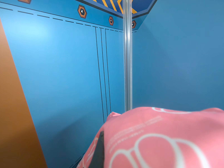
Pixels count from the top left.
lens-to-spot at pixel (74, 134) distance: 44.2 cm.
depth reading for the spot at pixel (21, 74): 26.9 cm.
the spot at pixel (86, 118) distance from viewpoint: 48.8 cm.
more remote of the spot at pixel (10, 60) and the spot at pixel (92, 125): The spot at pixel (92, 125).
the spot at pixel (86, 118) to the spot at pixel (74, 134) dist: 8.3 cm.
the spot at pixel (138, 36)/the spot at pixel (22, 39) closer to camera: The spot at pixel (22, 39).
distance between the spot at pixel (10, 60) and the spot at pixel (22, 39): 6.5 cm.
